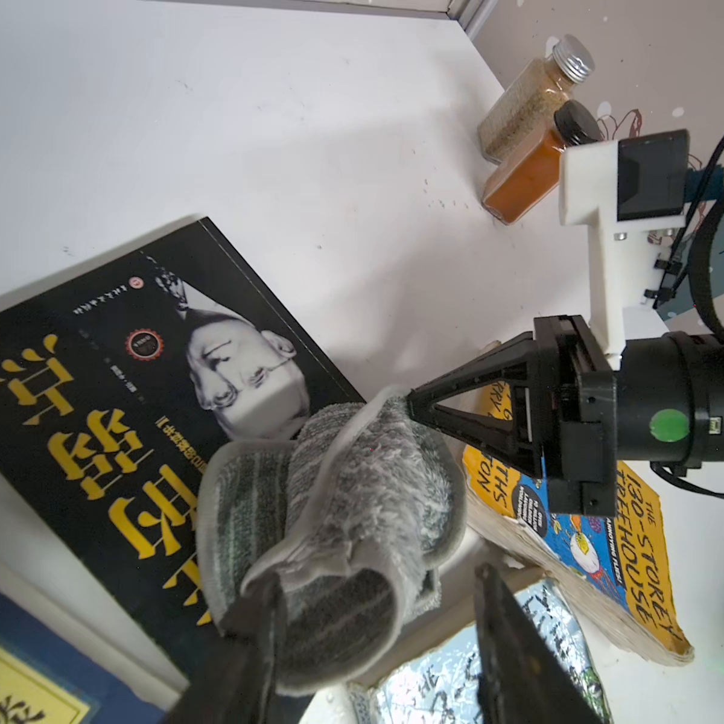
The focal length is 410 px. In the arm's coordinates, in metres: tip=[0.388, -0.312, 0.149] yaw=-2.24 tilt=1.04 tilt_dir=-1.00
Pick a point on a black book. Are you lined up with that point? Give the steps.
Black book: at (100, 400)
Going straight down, the gripper lands at: (311, 584)
Error right in the picture ~ -0.079 m
Error up in the picture ~ 0.070 m
Picture right, in the arm's axes = (cos(yaw), sin(yaw)) = (cos(-2.24), sin(-2.24)) = (-0.620, -0.784)
Picture up, in the arm's axes = (-sin(yaw), cos(yaw)) = (0.784, -0.620)
Move = error right * picture right + error up * picture up = -0.079 * (-0.620, -0.784) + 0.070 * (0.784, -0.620) = (0.104, 0.019) m
Goal = tip + move = (0.388, -0.312) + (0.104, 0.019) = (0.492, -0.293) m
Length of the move = sqrt(0.104**2 + 0.019**2) = 0.106 m
Lined up (within 0.02 m)? 0.106 >= 0.02, so no
